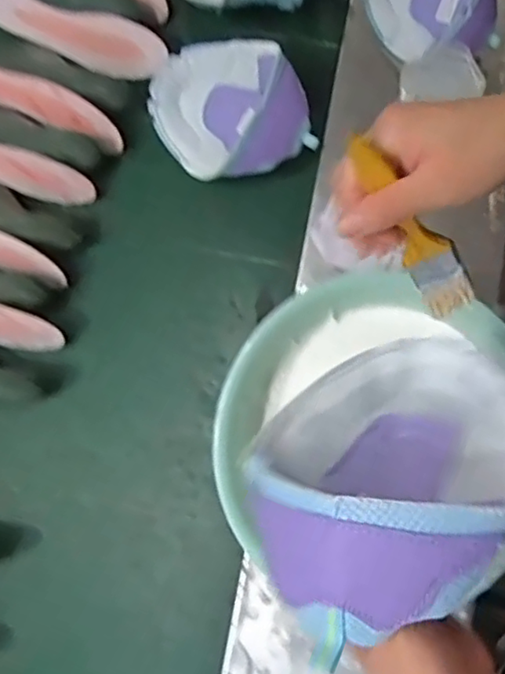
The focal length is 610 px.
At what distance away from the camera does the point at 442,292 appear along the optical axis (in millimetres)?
378

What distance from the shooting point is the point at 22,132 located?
2.534 ft

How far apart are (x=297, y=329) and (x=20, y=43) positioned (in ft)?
1.740

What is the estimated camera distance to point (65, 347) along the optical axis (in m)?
0.787

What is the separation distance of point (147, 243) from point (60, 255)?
0.103 metres

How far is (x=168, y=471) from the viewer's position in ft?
2.433

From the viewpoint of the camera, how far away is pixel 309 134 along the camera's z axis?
0.716m

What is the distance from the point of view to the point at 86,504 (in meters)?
0.758

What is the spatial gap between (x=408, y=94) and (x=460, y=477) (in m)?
0.490

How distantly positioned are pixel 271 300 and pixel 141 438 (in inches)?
8.47

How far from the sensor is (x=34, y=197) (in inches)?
32.56

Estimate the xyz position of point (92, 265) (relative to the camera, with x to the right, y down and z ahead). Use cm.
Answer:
(-18.2, -9.7, 80.1)

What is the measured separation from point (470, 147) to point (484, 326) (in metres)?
0.286

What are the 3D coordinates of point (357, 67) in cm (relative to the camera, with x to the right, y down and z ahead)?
(14.1, -35.7, 74.6)

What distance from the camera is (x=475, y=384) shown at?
41.7 centimetres

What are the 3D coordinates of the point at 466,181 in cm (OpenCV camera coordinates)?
(11.7, -8.5, 30.2)

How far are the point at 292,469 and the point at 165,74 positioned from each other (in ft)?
1.956

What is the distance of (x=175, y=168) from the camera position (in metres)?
0.790
